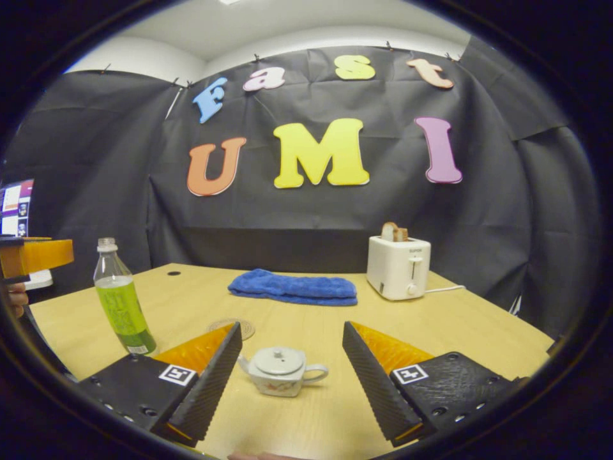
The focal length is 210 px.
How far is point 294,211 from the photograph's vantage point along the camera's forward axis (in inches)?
29.17

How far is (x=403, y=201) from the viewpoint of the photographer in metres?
0.649

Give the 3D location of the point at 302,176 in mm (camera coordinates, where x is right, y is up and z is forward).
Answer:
(-11, 229, 738)

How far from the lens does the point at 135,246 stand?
73.3 centimetres

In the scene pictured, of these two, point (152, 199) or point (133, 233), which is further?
point (152, 199)

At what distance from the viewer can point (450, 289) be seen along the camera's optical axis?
475 mm

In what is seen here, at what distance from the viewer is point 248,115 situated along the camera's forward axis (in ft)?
2.598

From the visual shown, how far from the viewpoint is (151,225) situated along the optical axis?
2.675 feet

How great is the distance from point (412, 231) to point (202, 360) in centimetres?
72.8

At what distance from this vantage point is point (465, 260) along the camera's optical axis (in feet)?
1.894

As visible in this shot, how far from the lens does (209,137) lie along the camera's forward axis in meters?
0.834

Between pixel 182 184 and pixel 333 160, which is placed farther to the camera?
pixel 182 184

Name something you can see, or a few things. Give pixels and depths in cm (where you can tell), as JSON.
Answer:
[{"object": "wooden table", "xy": [458, 331]}, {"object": "teapot", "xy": [280, 370], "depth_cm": 15.5}]

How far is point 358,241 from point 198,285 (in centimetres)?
56.5

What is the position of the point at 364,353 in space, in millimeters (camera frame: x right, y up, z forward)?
(35, -79, 93)

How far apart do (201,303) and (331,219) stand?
0.515m

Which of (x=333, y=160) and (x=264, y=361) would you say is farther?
(x=333, y=160)

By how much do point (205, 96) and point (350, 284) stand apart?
1.341 m
